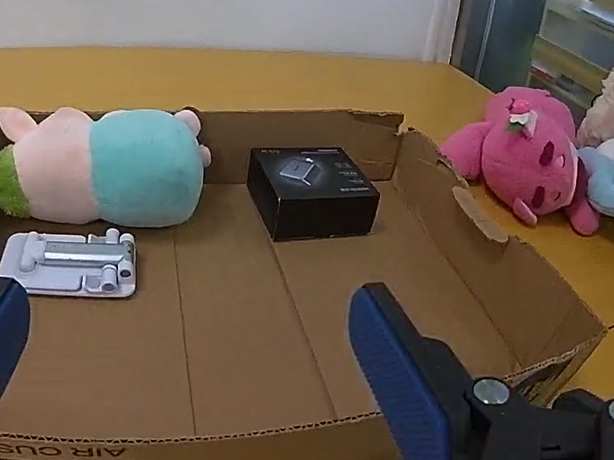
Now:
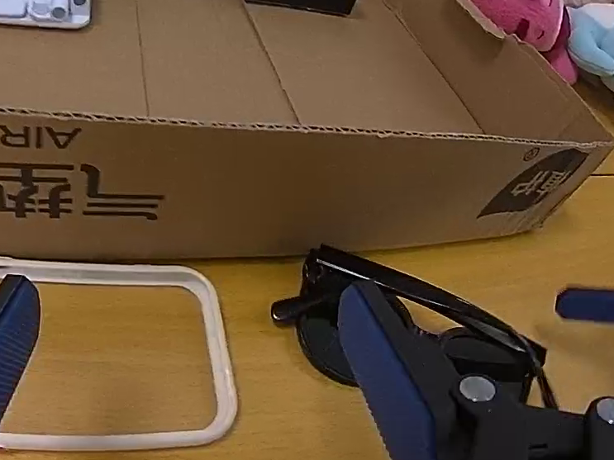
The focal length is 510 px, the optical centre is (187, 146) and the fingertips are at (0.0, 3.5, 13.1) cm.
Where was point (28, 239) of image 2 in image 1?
out of view
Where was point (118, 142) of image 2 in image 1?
[155, 452]
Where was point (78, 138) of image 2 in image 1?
[126, 451]
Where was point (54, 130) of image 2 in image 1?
[109, 449]
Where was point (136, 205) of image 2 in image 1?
out of view
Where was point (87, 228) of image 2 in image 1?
out of view
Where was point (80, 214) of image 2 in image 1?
out of view
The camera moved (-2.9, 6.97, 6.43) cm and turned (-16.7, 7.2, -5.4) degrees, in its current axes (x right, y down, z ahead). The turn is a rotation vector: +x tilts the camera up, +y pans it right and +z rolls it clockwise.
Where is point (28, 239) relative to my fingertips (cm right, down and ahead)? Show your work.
Same point in image 1: out of view, so can't triangulate
Depth ~ 18.3 cm
Right of the camera ~ -6.0 cm
Down from the camera ~ 3.5 cm
Offset = (right, down, depth) - fingertips = (-6.0, 3.5, 18.3) - (0.0, 3.5, 13.1) = (-6.0, 0.0, 5.2) cm
Between the fingers? no
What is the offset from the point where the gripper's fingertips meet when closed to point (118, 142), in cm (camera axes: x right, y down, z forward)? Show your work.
Same point in image 1: (155, 452)
Lens distortion: too large to triangulate
Depth ~ 15.2 cm
Right of the camera = (x - centre x) * depth / focal length = (118 - 187) * 15.2 / 510 = -2.1 cm
Down from the camera = (y - centre y) * depth / focal length = (142 - 146) * 15.2 / 510 = -0.1 cm
Offset = (right, down, depth) - fingertips = (-2.1, -0.1, 15.2) - (0.0, 3.5, 13.1) = (-2.1, -3.6, 2.1) cm
Between the fingers? no
